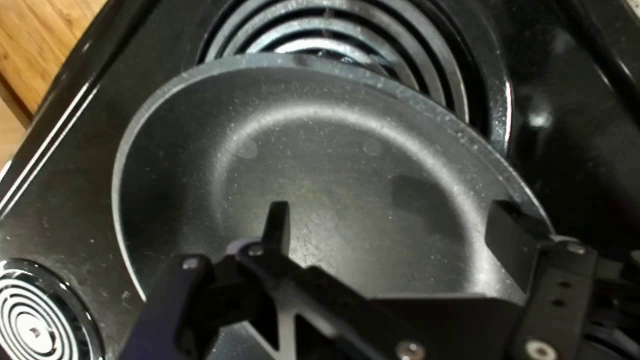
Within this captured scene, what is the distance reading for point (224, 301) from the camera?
0.112 metres

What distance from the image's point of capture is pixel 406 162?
0.227m

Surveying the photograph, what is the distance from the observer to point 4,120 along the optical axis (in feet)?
5.111

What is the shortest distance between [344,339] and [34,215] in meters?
0.444

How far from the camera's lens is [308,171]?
0.252 m

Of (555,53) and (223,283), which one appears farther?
(555,53)

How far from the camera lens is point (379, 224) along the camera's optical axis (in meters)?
0.245

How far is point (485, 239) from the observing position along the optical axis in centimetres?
16.4

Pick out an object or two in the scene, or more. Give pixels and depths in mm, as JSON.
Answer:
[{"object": "black stove", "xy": [75, 215], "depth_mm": 370}]

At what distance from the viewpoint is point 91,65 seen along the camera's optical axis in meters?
0.304

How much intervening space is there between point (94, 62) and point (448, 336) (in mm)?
336

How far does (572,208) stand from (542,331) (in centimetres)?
16.9

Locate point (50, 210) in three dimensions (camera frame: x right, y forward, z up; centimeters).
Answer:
(-28.1, 38.0, -3.1)

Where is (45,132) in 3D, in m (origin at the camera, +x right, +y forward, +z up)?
(-0.260, 0.345, 0.046)

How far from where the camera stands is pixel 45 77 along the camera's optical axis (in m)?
1.614

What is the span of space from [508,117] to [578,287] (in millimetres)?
137

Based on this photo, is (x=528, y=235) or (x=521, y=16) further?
(x=521, y=16)

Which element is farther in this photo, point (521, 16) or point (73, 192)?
point (73, 192)
